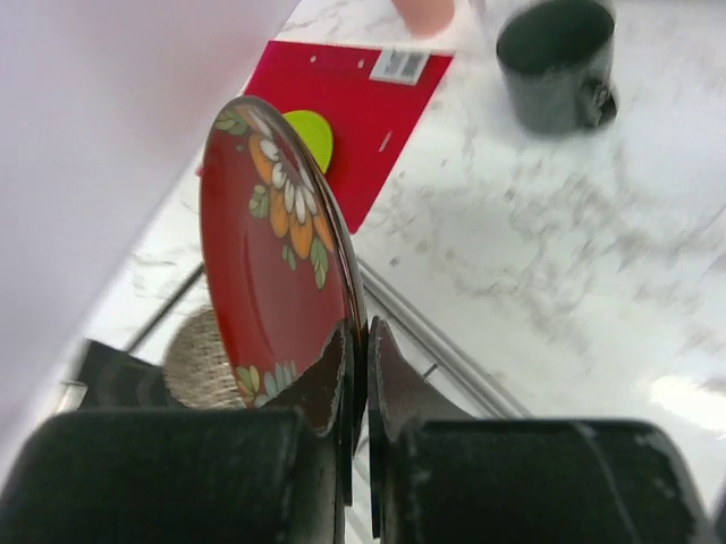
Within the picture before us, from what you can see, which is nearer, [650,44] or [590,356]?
[590,356]

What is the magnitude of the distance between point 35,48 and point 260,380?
0.504m

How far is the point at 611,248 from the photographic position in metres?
0.364

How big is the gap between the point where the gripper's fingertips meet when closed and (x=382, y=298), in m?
0.292

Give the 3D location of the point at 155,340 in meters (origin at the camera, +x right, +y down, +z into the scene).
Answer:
(-0.271, 0.085, 0.562)

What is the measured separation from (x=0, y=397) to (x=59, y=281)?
17.7 centimetres

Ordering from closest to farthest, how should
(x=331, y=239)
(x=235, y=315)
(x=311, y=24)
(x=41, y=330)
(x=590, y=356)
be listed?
1. (x=331, y=239)
2. (x=235, y=315)
3. (x=590, y=356)
4. (x=41, y=330)
5. (x=311, y=24)

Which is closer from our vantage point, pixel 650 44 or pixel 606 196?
pixel 606 196

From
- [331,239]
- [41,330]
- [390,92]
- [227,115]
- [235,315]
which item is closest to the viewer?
[331,239]

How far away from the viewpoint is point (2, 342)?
57.6 centimetres

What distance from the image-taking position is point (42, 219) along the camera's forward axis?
21.85 inches

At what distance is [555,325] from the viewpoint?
1.188ft

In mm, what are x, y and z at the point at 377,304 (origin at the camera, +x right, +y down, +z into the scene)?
(8, 30, 442)

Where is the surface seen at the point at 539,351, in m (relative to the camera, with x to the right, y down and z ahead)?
(0.138, 0.063, 0.360)

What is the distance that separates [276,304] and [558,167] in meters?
0.320

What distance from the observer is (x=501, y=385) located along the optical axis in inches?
14.30

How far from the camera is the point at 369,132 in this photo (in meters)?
0.528

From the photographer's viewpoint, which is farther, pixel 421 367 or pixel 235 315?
pixel 421 367

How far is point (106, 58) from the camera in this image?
53.8 cm

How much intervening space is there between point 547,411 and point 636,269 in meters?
0.134

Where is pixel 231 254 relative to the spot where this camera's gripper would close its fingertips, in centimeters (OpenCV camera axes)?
(-6.9, -2.9, 8.0)

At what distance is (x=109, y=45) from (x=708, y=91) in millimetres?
637

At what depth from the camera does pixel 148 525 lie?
0.030 meters

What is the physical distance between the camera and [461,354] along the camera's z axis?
387mm

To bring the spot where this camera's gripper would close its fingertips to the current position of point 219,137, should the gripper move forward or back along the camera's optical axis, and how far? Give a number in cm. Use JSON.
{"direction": "forward", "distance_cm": 5.2}

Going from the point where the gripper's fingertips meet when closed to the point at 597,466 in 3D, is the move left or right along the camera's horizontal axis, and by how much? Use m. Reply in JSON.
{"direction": "right", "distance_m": 0.018}

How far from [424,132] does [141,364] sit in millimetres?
448
